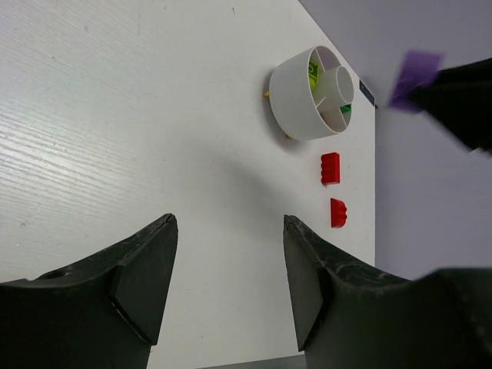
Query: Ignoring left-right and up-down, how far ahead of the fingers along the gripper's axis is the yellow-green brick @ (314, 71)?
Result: Something like 15 inches.
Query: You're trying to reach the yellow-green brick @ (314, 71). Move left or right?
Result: Confirmed: right.
